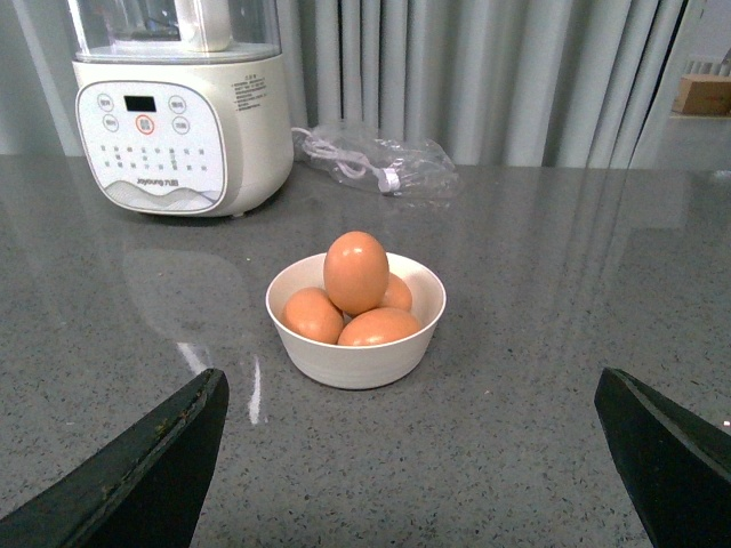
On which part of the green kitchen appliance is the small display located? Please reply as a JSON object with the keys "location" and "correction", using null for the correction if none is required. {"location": "upper part of the front control panel", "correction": "The appliance is white rather than green."}
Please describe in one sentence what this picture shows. A small white bowl of brown eggs stands on a dark speckled surface between two black gripper fingers, with a white kitchen appliance, a clear plastic bag holding a white cable, and pale curtains behind it.
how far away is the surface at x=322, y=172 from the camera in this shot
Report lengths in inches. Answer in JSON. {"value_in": 26.1}
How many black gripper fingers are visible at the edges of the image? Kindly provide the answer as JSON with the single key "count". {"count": 2}
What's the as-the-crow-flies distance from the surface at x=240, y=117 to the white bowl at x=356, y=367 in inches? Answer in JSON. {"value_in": 11.9}
